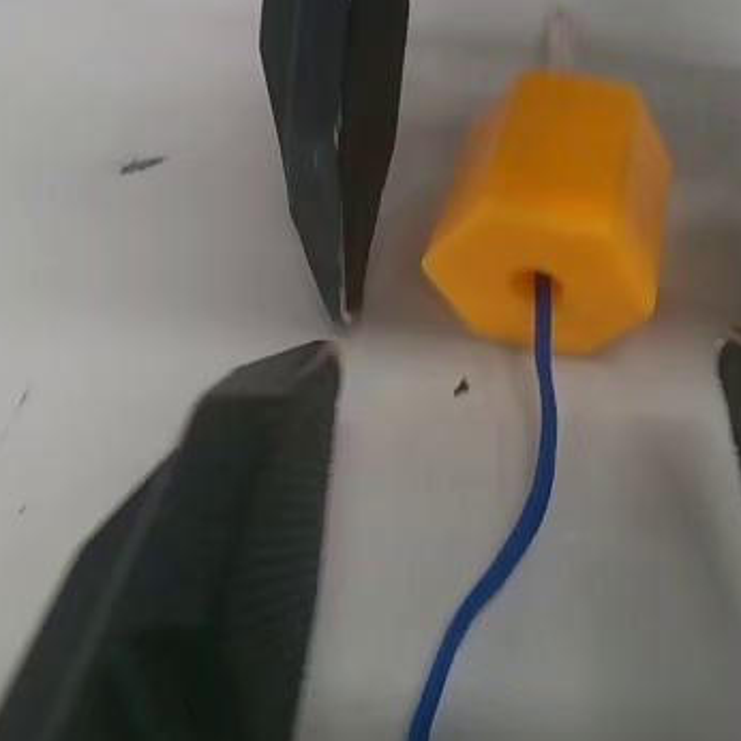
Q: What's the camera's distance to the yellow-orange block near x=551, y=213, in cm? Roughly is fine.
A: 10 cm
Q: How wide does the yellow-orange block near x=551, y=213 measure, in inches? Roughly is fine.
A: 1 in
